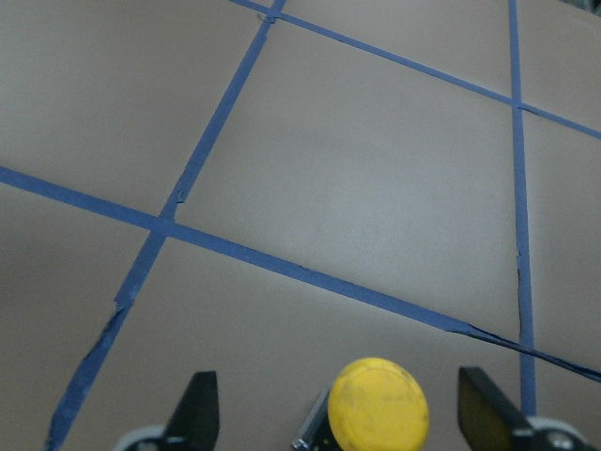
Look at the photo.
Seen from the camera, which is farther off, pixel (x=319, y=46) or pixel (x=473, y=359)?
1) pixel (x=319, y=46)
2) pixel (x=473, y=359)
1)
Need depth of pixel (x=113, y=309) from the camera.
1) 0.123 m
2) 0.231 m
2)
What's the camera depth reading for pixel (x=551, y=189)?
1) 0.352 m
2) 0.728 m
3) 1.505 m
1)
Find the depth of pixel (x=459, y=193).
1) 0.173 m
2) 0.091 m
3) 0.048 m
4) 0.328 m
4)
